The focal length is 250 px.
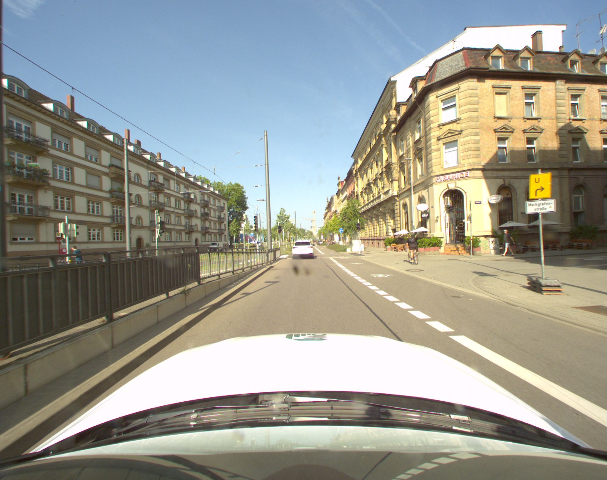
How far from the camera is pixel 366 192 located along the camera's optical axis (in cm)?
4458

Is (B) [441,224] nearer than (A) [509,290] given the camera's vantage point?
No

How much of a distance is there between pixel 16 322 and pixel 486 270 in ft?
44.1

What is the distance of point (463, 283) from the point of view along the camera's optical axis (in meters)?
7.92

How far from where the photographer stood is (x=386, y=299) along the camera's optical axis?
20.6 ft

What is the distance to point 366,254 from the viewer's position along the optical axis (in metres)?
24.3

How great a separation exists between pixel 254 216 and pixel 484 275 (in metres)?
16.1

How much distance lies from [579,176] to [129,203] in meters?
47.8

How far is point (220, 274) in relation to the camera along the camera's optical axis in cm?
775

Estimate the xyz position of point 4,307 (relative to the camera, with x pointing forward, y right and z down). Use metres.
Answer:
(2.30, -2.77, 0.61)

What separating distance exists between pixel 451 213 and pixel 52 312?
2373 cm

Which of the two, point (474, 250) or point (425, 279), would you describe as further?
point (474, 250)

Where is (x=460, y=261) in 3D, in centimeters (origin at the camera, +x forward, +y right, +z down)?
(1477, 921, 122)

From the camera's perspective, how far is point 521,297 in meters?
5.91

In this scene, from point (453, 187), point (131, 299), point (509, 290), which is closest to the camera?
point (131, 299)

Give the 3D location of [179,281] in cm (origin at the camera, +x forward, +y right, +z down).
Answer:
(540, -268, 89)

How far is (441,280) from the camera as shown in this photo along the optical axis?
28.1ft

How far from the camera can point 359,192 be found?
48.8m

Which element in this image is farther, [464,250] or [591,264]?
[464,250]

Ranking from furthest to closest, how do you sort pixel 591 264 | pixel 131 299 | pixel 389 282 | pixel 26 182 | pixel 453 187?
pixel 26 182
pixel 453 187
pixel 591 264
pixel 389 282
pixel 131 299

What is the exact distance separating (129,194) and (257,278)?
33689 mm

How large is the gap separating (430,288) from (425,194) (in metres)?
16.6

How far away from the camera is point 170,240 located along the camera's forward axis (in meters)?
45.6
